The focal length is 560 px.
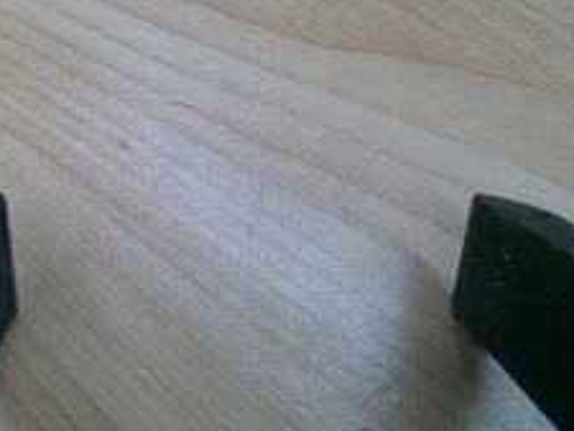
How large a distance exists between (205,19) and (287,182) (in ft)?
0.155

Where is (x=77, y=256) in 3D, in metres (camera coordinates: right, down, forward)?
(-0.040, 0.008, 0.100)

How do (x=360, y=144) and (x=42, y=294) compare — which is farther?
(x=360, y=144)

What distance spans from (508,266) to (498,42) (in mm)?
75

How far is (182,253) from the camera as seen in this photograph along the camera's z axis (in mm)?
104

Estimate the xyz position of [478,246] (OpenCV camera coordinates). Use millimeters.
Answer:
(28, 5, 90)

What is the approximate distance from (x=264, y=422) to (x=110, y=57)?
84 mm

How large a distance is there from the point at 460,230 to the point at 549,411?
0.043 meters

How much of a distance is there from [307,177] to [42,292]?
5.7cm

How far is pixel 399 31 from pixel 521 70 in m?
0.028

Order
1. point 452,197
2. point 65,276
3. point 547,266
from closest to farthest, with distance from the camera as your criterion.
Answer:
point 547,266, point 65,276, point 452,197

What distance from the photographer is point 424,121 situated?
0.126 m

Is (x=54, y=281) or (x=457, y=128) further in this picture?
(x=457, y=128)

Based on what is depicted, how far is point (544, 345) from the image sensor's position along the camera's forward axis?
79mm

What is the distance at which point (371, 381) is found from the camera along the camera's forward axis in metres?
0.100

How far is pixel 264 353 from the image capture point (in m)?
0.099

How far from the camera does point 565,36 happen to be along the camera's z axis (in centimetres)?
14.3

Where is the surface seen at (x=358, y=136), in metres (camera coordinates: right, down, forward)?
(0.014, -0.017, 0.121)

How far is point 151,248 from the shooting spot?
0.103m

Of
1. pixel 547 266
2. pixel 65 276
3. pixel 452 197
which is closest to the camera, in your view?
pixel 547 266

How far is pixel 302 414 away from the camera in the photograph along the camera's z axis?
0.095 m

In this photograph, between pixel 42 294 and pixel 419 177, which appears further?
pixel 419 177

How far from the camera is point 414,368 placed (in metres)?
0.102
